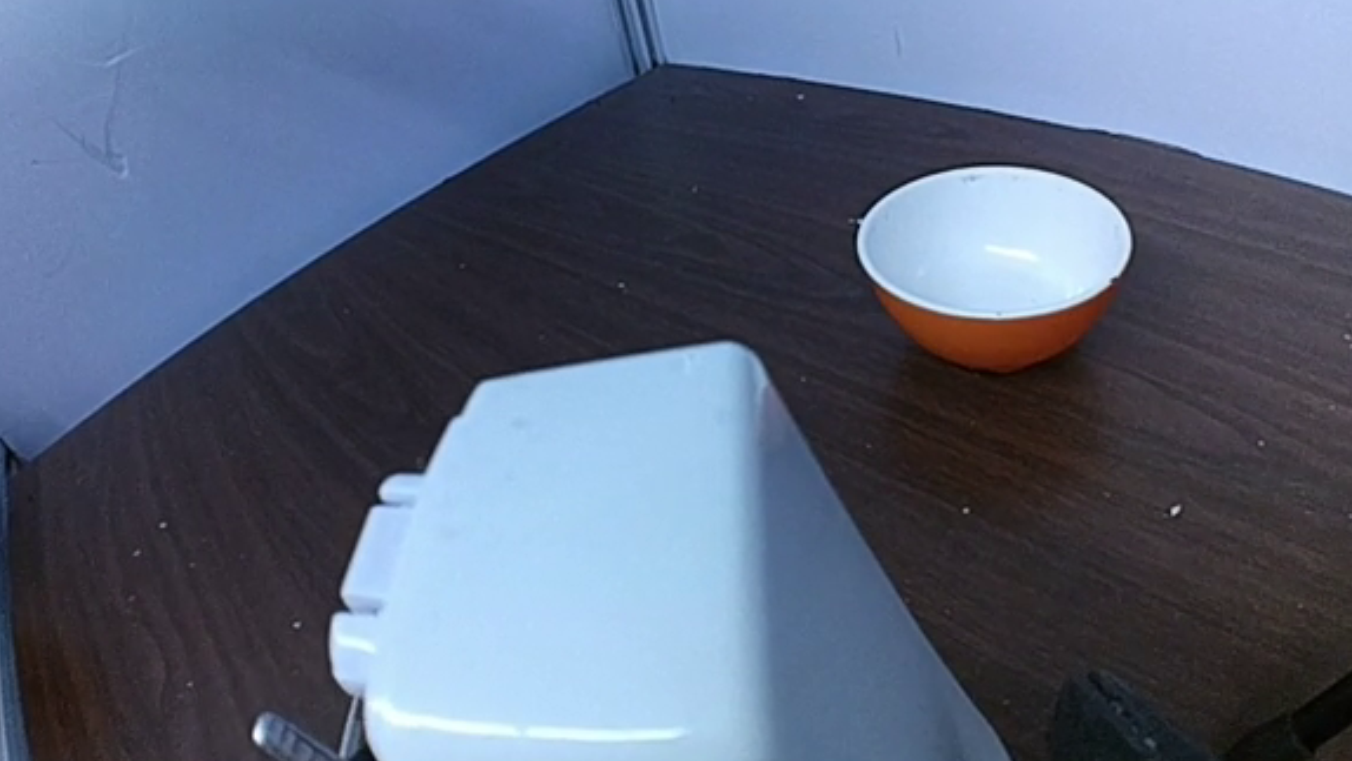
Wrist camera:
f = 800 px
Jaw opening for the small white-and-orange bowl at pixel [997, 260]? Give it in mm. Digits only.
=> 108
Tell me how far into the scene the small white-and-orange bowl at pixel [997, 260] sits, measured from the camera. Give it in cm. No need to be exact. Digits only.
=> 37
